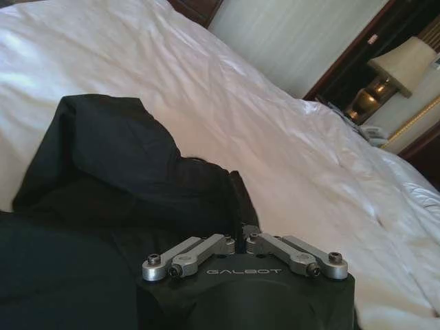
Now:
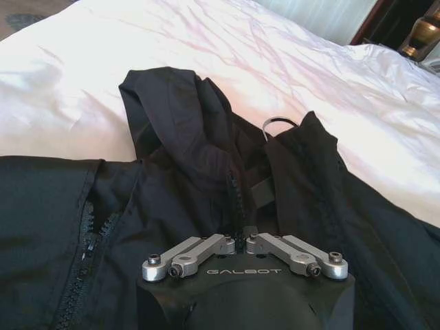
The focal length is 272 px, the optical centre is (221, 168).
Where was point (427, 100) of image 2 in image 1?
[355, 166]
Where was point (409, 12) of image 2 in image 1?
[357, 80]
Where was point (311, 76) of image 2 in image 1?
[254, 128]
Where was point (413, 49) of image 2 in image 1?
[355, 113]
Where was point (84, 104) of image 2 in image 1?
out of view
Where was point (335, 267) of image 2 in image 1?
on the gripper
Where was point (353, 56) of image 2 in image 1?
[302, 111]
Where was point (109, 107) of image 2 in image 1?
[9, 138]
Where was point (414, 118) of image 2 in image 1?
[340, 183]
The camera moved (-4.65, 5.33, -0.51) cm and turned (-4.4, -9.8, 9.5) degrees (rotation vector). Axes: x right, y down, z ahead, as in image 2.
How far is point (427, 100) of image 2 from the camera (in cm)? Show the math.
In image 1: (355, 166)
Lens distortion: small
With the camera's turn undone = (355, 166) rotated by (4.4, 9.8, -9.5) degrees = (416, 115)
Shift in y = 115 − 100 = 15 px
Pixels from centre = 115 − 168 = -53 px
Depth = (focal length × move down − pixels from centre × move ahead) ÷ shift = (272 × 5.33 − (-53) × (-0.51)) ÷ 15 = (1449.76 − 27.03) ÷ 15 = 1422.73 ÷ 15 = 94.8 cm
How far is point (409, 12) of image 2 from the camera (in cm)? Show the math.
In image 1: (357, 80)
Lens distortion: small
With the camera's turn undone = (357, 80) rotated by (4.4, 9.8, -9.5) degrees = (406, 17)
Shift in y = 17 − 12 = 5 px, too small to triangulate
Depth ≈ 288.6 cm
